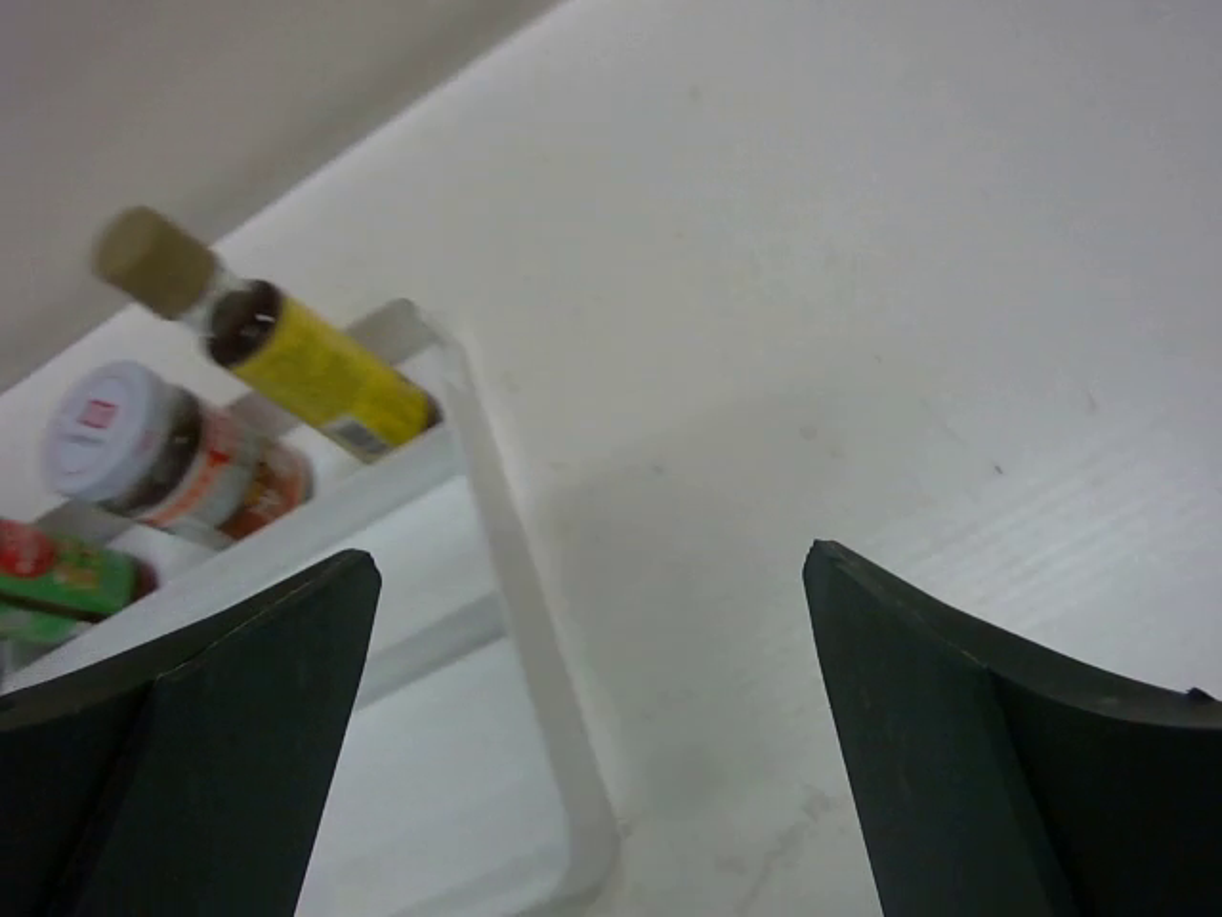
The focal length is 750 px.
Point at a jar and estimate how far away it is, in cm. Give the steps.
Position in the image: (142, 449)
Edge pixels: (145, 522), (208, 406)
Apparent span = √((208 - 145)² + (522 - 406)²) = 132 px
Actual span ≈ 5.6 cm
Distance = focal length · actual span / apparent span = 750 · 5.6 / 132 = 31.8 cm
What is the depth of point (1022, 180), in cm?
28.9
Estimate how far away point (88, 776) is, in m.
0.068
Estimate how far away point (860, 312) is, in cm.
29.5
